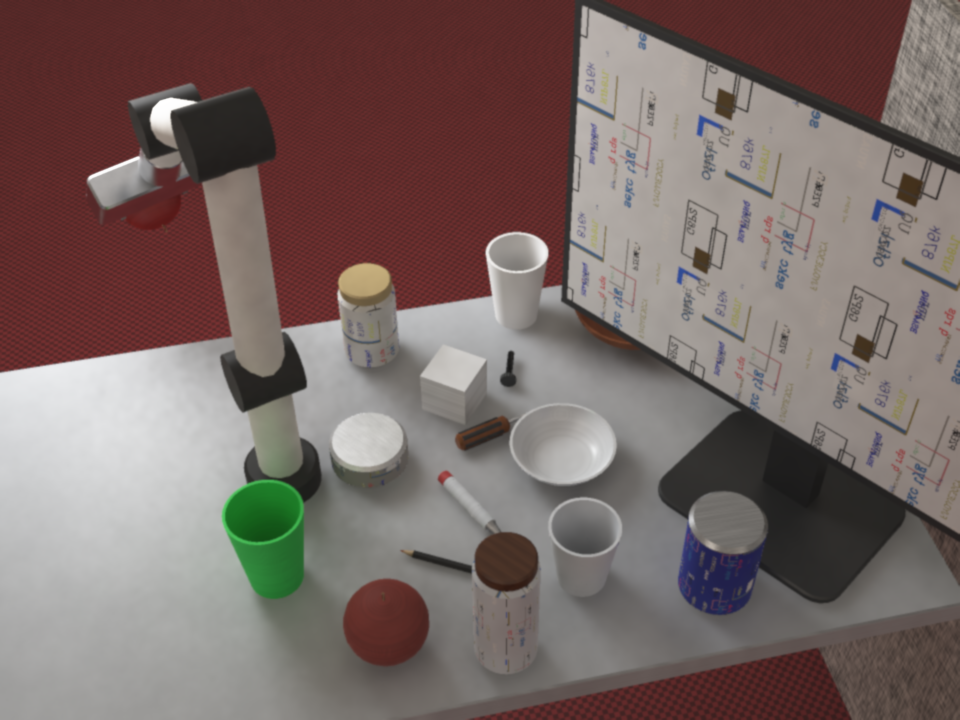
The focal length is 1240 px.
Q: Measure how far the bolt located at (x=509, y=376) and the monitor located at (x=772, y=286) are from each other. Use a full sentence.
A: Measured in 3D, the distance from the bolt located at (x=509, y=376) to the monitor located at (x=772, y=286) is 1.2ft.
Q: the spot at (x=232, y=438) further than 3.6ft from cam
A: yep
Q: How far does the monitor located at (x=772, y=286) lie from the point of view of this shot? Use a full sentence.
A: The depth of the monitor located at (x=772, y=286) is 3.8ft.
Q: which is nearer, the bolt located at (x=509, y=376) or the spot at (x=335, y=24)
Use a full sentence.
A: Comparing how far the bolt located at (x=509, y=376) and the spot at (x=335, y=24) are from the camera, the nearer is the bolt located at (x=509, y=376).
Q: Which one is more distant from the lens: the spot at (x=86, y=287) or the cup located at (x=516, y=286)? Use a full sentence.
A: Between the spot at (x=86, y=287) and the cup located at (x=516, y=286), the object deeper in the scene is the spot at (x=86, y=287).
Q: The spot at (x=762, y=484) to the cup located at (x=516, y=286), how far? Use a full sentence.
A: The distance separating the spot at (x=762, y=484) and the cup located at (x=516, y=286) is roughly 1.2ft.
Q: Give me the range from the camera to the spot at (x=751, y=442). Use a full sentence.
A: The camera sees the spot at (x=751, y=442) at a depth of 4.5ft.
